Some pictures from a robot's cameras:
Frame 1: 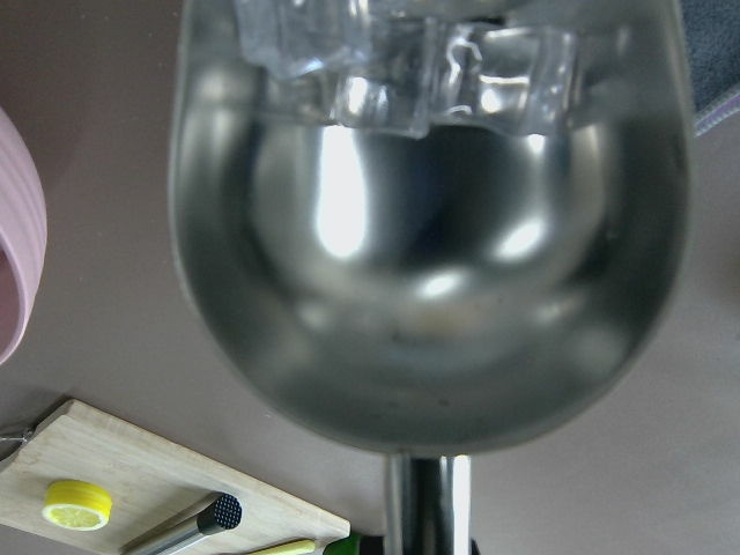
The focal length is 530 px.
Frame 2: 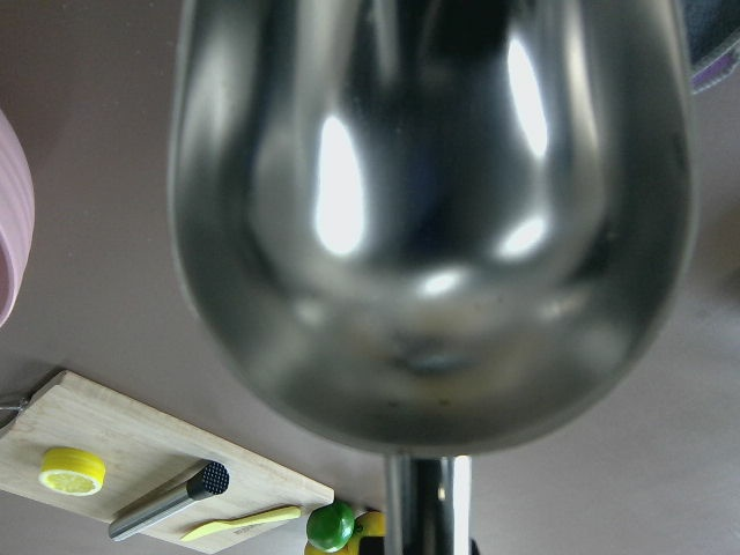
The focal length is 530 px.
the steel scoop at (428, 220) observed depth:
15.2 centimetres.
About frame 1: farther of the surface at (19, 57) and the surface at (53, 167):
The surface at (53, 167).
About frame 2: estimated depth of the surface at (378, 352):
13.5 centimetres.
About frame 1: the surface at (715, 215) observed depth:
32.6 centimetres.
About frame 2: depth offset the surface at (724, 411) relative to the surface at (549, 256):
36.7 centimetres.
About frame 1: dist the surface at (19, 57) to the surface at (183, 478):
37.8 centimetres.
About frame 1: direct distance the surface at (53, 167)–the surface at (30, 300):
9.1 centimetres.
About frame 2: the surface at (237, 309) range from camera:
15.4 centimetres.
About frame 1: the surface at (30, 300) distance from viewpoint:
24.4 centimetres.
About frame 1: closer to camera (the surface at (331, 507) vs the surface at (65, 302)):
The surface at (65, 302).
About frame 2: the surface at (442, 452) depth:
12.1 centimetres.
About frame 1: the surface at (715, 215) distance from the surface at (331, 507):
45.5 centimetres.
